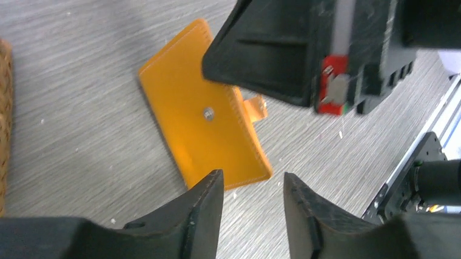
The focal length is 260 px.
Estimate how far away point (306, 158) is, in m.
0.28
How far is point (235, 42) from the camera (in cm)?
12.9
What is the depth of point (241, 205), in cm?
23.3
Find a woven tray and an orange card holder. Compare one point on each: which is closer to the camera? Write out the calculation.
Woven tray: at (6, 141), depth ≈ 14.1 cm
Orange card holder: at (206, 117), depth ≈ 16.9 cm
Comparison: 14.1 < 16.9
Answer: woven tray
